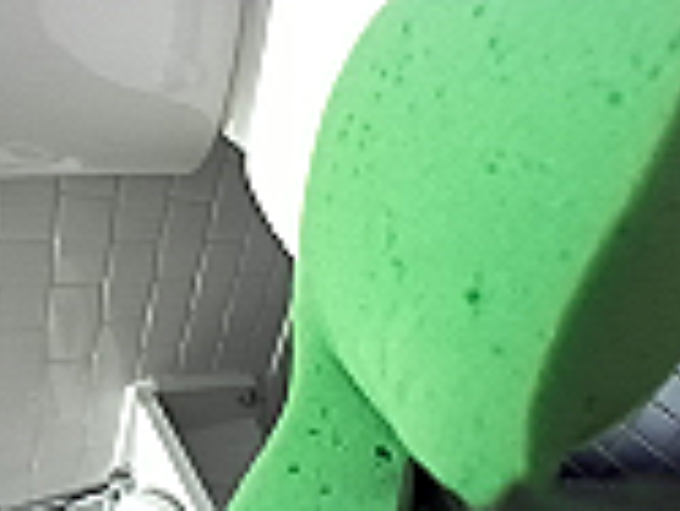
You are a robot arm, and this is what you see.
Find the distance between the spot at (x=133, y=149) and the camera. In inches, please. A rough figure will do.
23
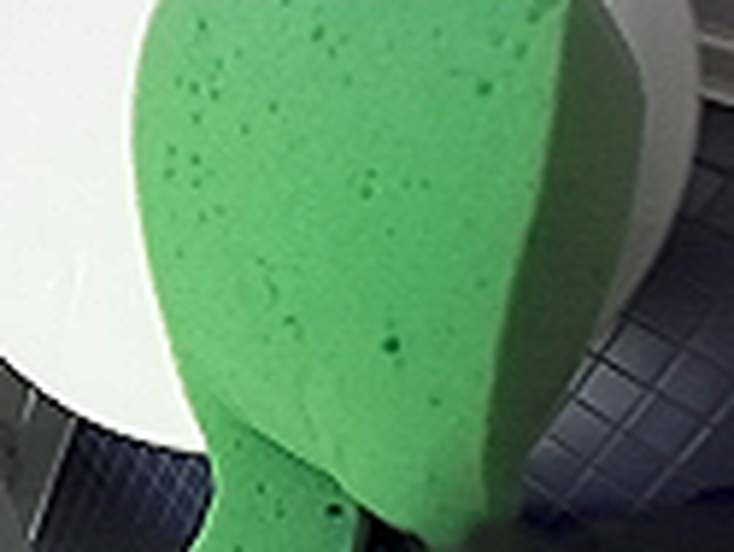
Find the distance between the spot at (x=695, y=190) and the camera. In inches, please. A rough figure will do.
20
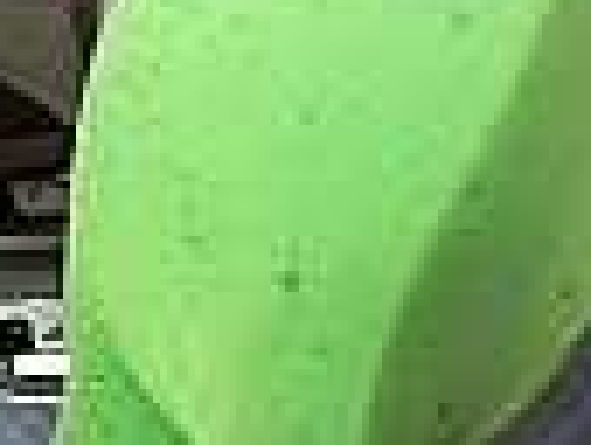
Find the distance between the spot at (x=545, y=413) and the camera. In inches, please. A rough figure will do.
30
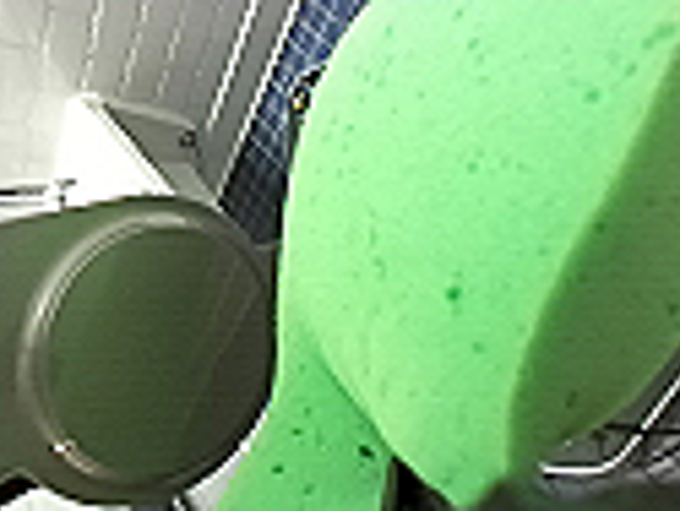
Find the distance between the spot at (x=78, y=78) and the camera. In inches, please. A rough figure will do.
42
